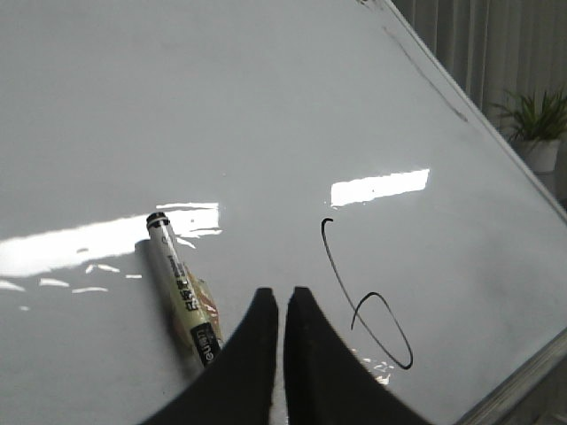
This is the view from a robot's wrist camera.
Check if the surface at (152, 305) is closer to camera than the surface at (353, 106). (Y/N)
Y.
Check if the marker located at (182, 288) is closer to camera than the surface at (462, 114). (Y/N)
Y.
Check if the surface at (75, 116) is closer to camera than the surface at (3, 393). (Y/N)
N.
distance from camera to the surface at (442, 256)? (Unit: cm)
42.8
what's the real distance the surface at (353, 106) to the marker located at (182, 288)
(Unit: cm)
32.8
